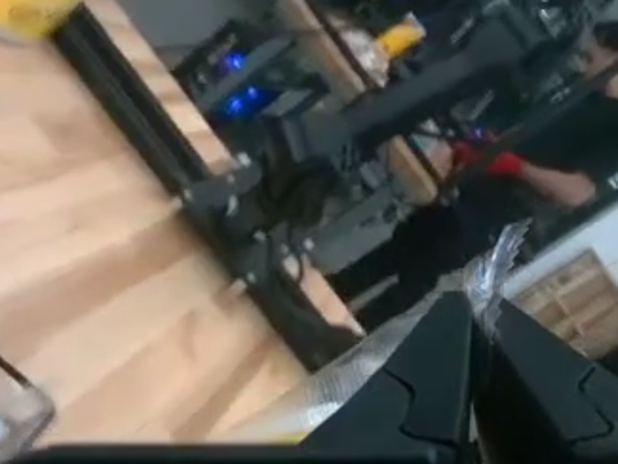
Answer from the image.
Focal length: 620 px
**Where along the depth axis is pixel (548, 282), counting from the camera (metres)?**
Roughly 4.919 m.

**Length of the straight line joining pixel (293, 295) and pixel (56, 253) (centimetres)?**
Estimated: 27.1 cm.

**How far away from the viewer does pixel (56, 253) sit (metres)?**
Maybe 0.506 m.

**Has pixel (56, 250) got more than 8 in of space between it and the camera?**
yes

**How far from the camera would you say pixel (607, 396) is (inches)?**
The camera is 2.5 in from pixel (607, 396).

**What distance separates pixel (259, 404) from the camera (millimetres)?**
Maybe 587 mm.

